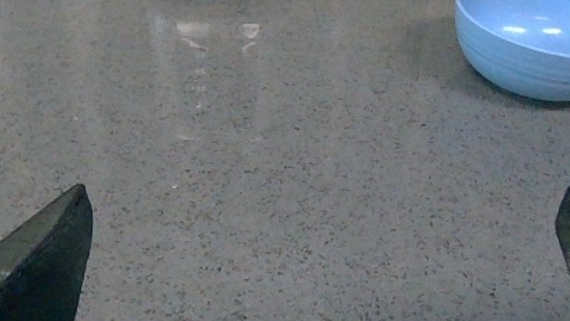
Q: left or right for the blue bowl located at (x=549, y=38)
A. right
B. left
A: A. right
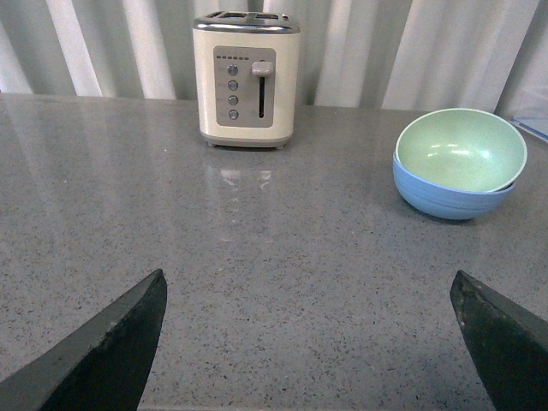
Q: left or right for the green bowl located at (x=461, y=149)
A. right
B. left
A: A. right
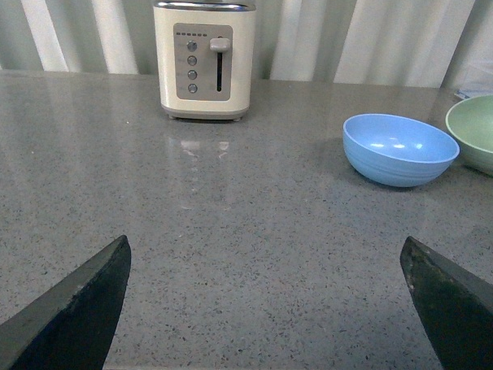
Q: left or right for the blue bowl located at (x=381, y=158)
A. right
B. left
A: A. right
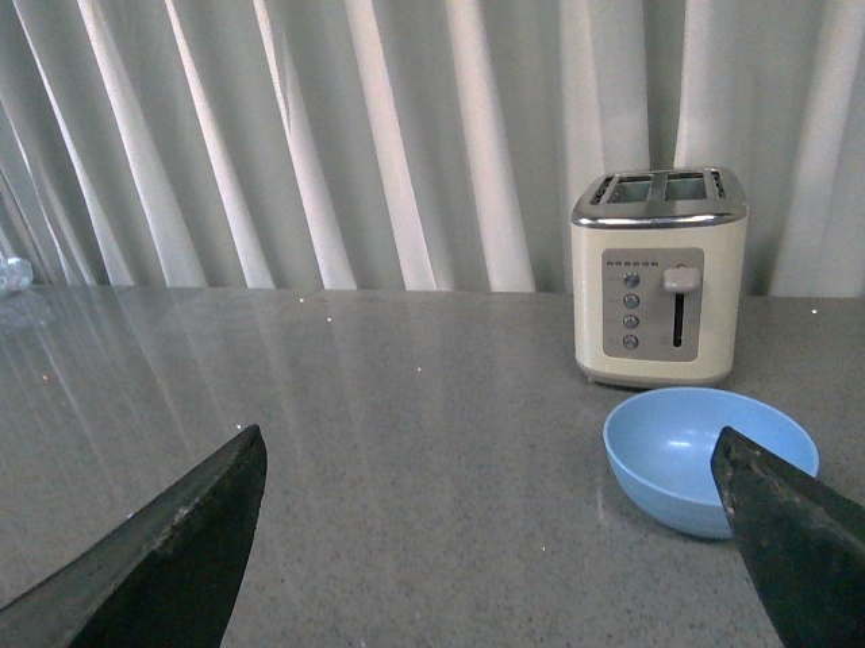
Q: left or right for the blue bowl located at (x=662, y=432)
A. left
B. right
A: B. right
